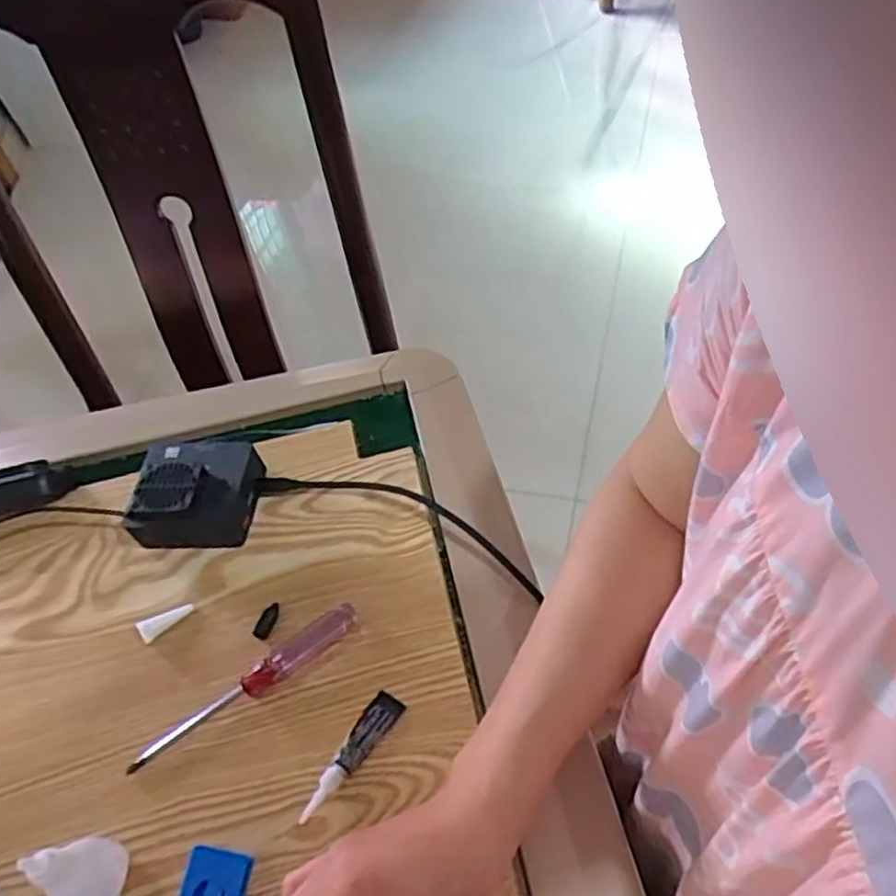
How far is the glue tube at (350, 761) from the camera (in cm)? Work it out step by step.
Edges: (401, 701), (298, 823)
Actual span across the view ≈ 9.4 cm
Span in the image = sqrt((401 - 298)^2 + (823 - 701)^2) = 160 px
Focal length ≈ 740 px
Distance = focal length * actual span / span in the image = 740 * 9.4 / 160 = 43.5 cm
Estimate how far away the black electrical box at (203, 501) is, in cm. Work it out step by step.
Edges: (131, 498), (258, 497)
Actual span across the view ≈ 9.2 cm
Span in the image = sqrt((258 - 131)^2 + (498 - 497)^2) = 127 px
Distance = focal length * actual span / span in the image = 740 * 9.2 / 127 = 53.6 cm
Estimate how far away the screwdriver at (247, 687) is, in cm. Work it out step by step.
Edges: (126, 774), (354, 609)
Actual span across the view ≈ 17.5 cm
Span in the image = sqrt((354 - 126)^2 + (774 - 609)^2) = 281 px
Distance = focal length * actual span / span in the image = 740 * 17.5 / 281 = 46.1 cm
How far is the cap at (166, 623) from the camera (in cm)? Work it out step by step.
Edges: (140, 638), (192, 603)
Actual span across the view ≈ 4.2 cm
Span in the image = sqrt((192 - 140)^2 + (638 - 603)^2) = 63 px
Distance = focal length * actual span / span in the image = 740 * 4.2 / 63 = 49.3 cm
